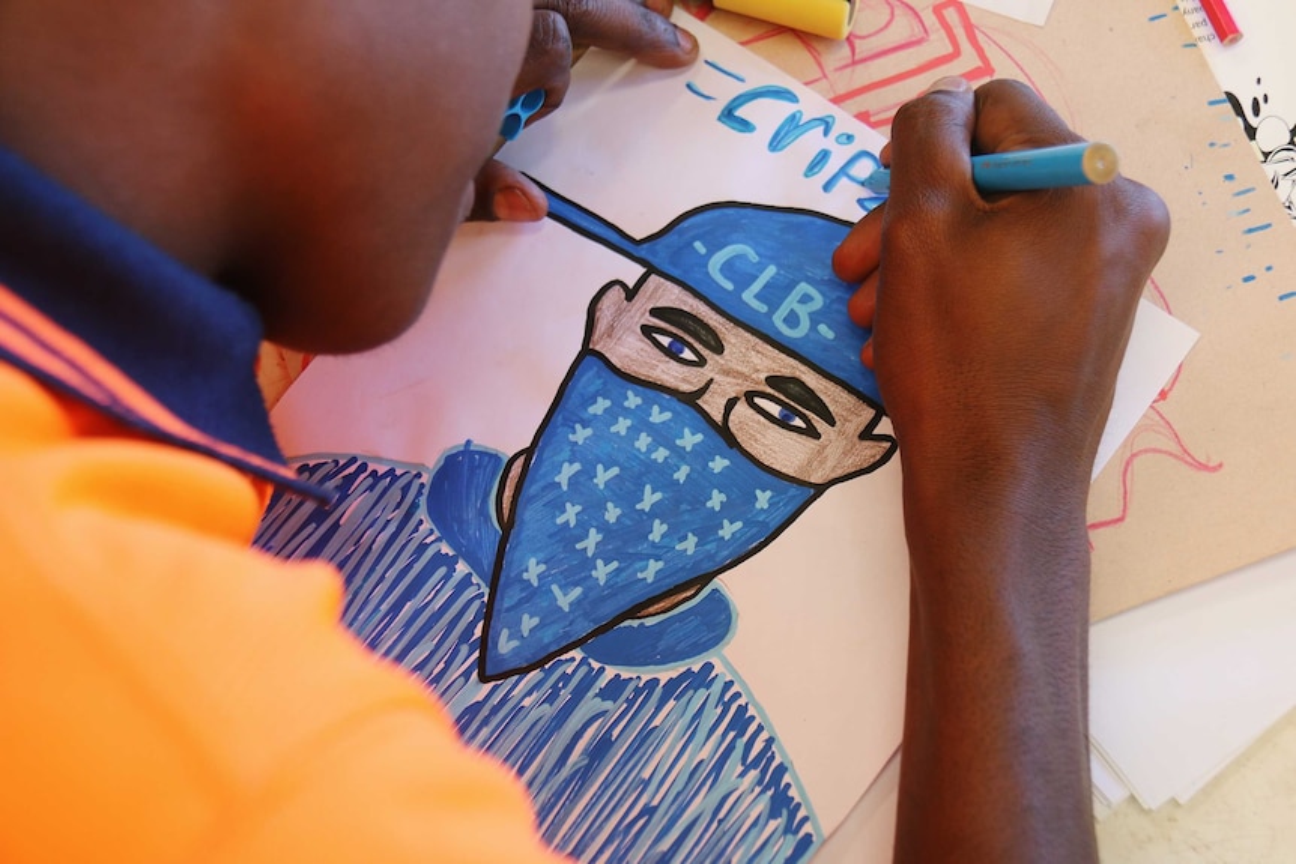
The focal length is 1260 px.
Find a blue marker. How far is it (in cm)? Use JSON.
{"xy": [1030, 169], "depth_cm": 35.6}
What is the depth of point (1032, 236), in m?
0.371
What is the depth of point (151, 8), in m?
0.279
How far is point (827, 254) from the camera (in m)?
0.423
